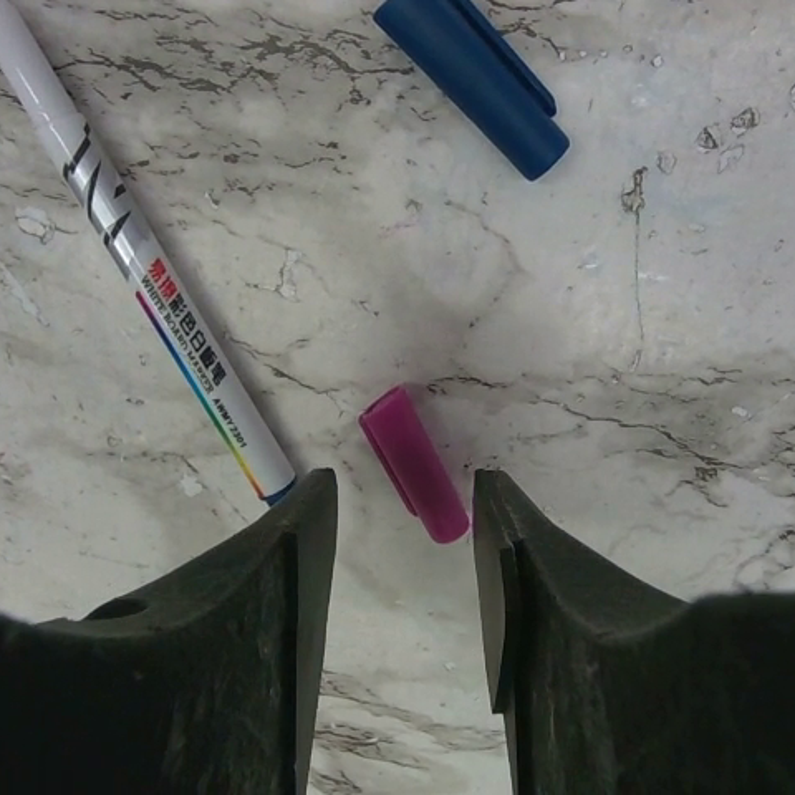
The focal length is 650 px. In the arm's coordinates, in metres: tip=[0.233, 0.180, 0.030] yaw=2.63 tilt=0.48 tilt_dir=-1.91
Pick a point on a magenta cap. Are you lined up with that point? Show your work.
Magenta cap: pixel (418, 466)
Going straight down, the gripper lands at: (409, 461)
Gap right in the picture ≈ 0.002 m
Gap up in the picture ≈ -0.001 m
Picture right, in the arm's axes = (cos(yaw), sin(yaw)) = (cos(2.63), sin(2.63)) = (-0.872, 0.490)
Picture up, in the arm's axes = (-sin(yaw), cos(yaw)) = (-0.490, -0.872)
Move = gap right * picture right + gap up * picture up = 0.002 * (-0.872, 0.490) + (-0.001) * (-0.490, -0.872) = (-0.001, 0.002) m
Goal = tip + move = (0.233, 0.180) + (-0.001, 0.002) = (0.232, 0.182) m
Length of the move = sqrt((-0.001)^2 + 0.002^2) = 0.002 m
Lined up (within 0.02 m)? 0.002 < 0.02, so yes
